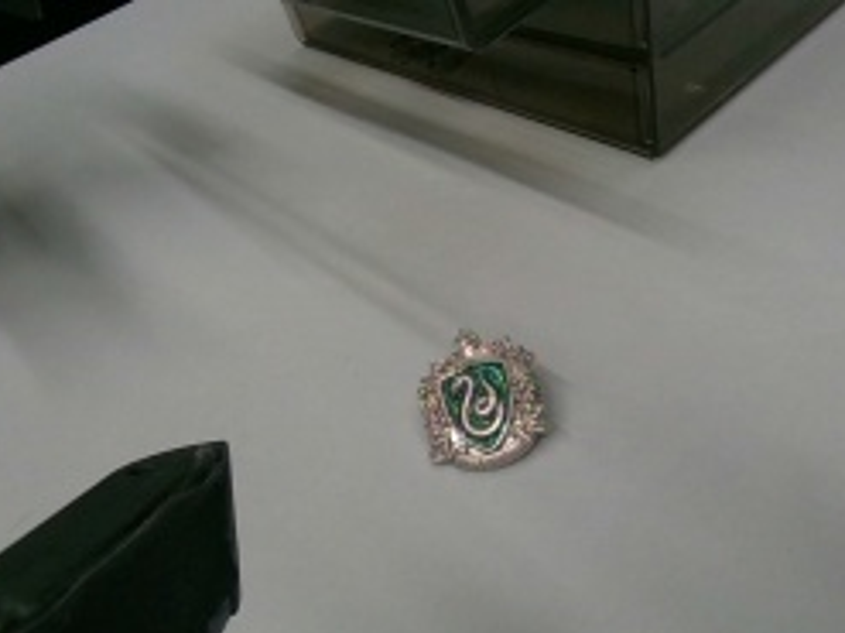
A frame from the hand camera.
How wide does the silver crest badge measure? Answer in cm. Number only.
3.3
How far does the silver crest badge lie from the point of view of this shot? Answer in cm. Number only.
19.8
